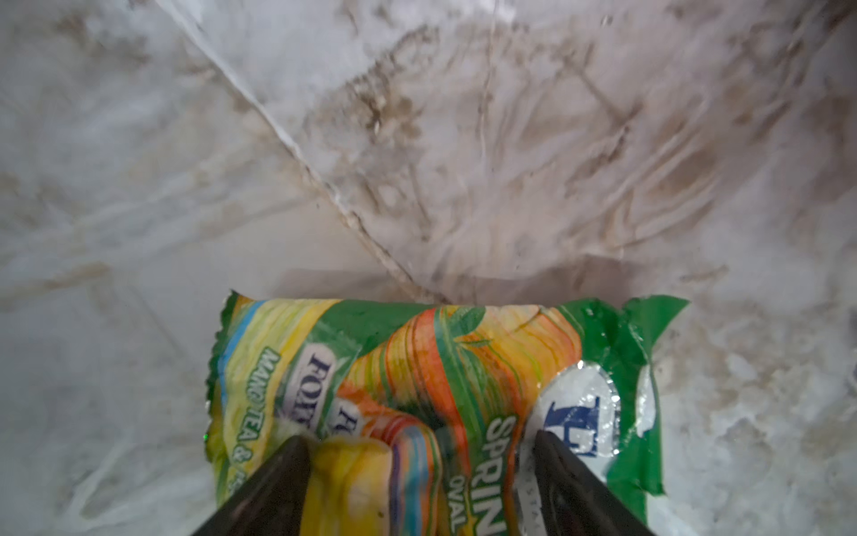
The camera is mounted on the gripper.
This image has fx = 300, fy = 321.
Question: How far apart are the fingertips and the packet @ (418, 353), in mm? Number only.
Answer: 34

